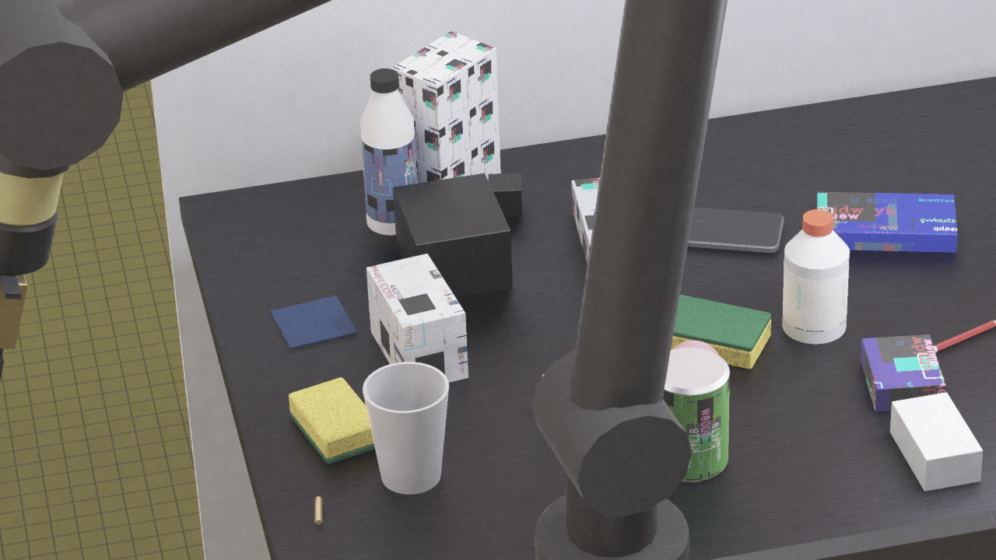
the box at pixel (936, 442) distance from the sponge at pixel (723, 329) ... 0.28 m
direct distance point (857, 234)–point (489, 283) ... 0.39 m
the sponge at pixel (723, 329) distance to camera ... 2.92 m
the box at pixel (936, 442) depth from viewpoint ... 2.74 m
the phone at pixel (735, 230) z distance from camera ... 3.11 m
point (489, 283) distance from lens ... 3.03 m
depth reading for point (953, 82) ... 3.44 m
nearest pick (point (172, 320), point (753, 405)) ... Point (753, 405)
